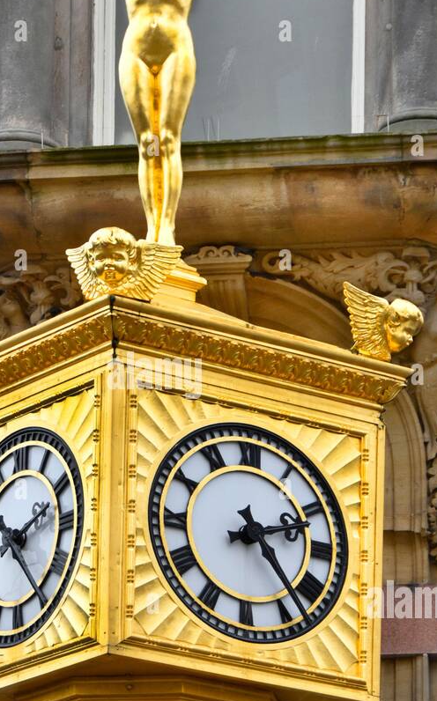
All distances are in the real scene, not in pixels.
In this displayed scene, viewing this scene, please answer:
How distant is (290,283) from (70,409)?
2.88 meters

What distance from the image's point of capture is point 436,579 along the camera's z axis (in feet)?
59.8

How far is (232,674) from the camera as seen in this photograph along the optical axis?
1556 cm

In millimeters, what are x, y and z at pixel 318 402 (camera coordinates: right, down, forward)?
(432, 223, 16180)

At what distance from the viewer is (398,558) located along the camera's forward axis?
18.2 meters

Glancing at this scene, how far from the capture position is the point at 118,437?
15593mm

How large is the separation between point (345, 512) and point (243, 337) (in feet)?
2.87

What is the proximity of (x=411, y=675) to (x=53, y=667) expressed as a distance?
9.98ft

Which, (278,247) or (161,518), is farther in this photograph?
(278,247)

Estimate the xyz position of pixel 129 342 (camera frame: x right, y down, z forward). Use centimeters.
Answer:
(-38, -4, 1577)

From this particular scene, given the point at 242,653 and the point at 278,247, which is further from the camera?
the point at 278,247

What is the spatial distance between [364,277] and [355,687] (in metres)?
3.05

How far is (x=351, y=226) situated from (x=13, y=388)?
8.71 feet

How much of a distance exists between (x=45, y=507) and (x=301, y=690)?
1329mm

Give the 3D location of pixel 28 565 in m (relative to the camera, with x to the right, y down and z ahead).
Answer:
(-0.80, 0.91, 15.82)

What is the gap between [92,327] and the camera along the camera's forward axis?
621 inches

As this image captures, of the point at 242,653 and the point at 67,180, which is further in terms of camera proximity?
the point at 67,180

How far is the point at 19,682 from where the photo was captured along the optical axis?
1568 cm

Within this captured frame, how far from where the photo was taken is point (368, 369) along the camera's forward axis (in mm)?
16296

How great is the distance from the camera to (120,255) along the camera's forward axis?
15.9 metres

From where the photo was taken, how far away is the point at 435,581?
1822 cm
